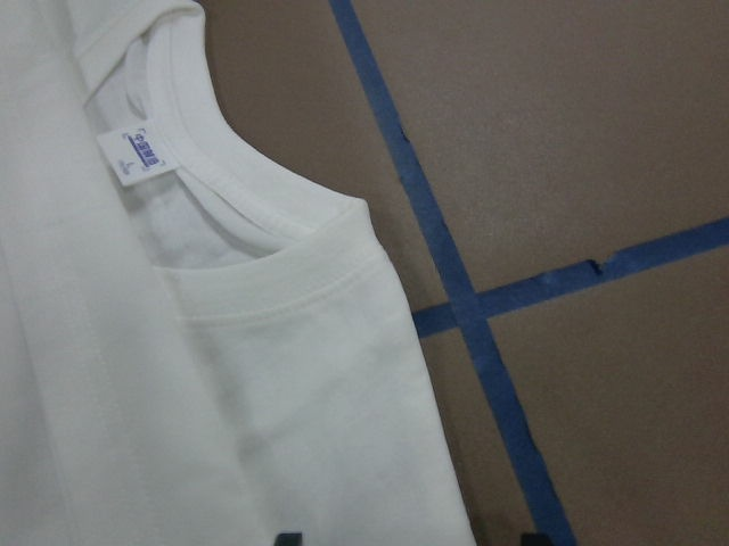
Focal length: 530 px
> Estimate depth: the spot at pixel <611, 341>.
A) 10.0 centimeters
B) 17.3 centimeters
B
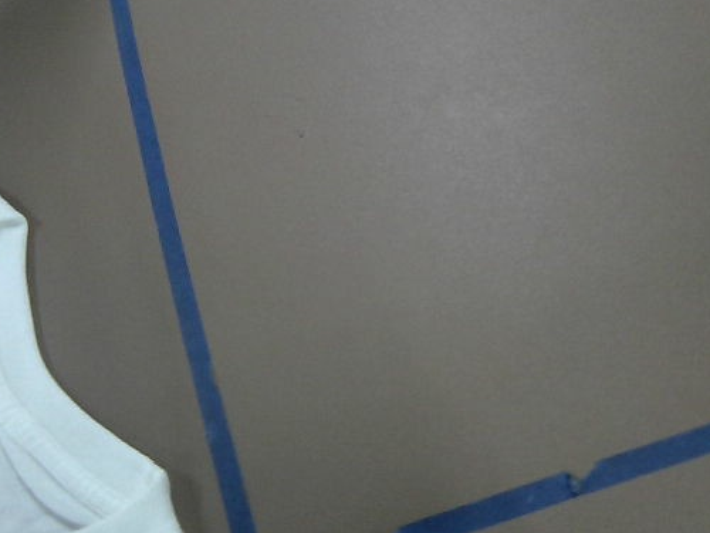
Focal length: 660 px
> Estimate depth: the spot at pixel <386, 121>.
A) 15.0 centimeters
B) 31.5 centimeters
B
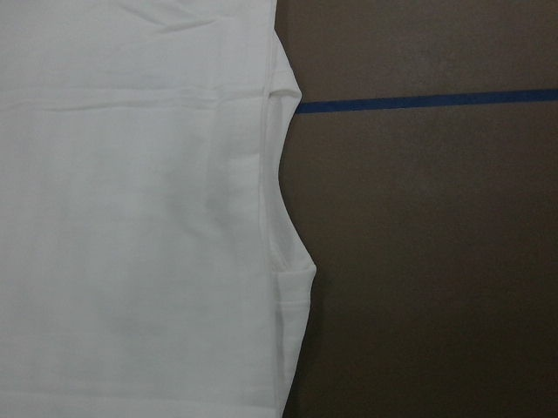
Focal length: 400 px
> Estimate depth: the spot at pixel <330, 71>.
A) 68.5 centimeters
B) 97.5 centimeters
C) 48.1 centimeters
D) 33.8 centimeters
D
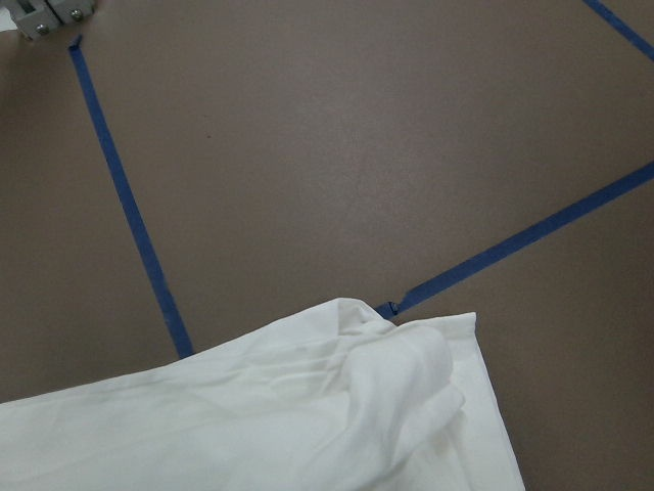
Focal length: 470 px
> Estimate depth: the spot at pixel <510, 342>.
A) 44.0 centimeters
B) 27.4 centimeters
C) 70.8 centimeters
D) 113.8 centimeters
B
